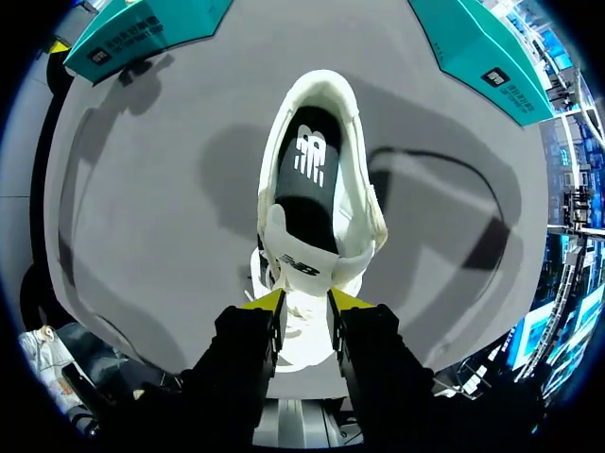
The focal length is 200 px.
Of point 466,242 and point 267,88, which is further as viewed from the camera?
point 466,242

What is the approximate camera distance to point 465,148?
244 millimetres

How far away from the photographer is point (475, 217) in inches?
9.88

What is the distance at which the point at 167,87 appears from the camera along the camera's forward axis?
204 millimetres

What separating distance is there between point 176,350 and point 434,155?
0.51m

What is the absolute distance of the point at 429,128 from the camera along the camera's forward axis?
0.24 meters

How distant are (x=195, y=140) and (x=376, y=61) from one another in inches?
11.36

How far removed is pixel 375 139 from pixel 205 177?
218 mm

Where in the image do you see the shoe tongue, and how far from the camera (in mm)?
(301, 258), 112 mm

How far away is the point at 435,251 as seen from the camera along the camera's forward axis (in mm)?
246

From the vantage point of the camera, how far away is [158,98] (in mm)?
204

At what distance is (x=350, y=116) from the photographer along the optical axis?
5.03 inches

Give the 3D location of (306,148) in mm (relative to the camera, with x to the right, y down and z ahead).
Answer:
(0, -66, 184)

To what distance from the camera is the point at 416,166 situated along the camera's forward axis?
23.8 centimetres

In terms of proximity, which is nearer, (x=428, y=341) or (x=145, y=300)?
(x=145, y=300)

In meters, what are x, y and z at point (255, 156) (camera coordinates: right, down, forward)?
(-0.060, -0.072, 0.223)

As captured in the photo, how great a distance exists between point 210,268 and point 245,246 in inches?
2.21

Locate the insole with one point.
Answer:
(307,174)
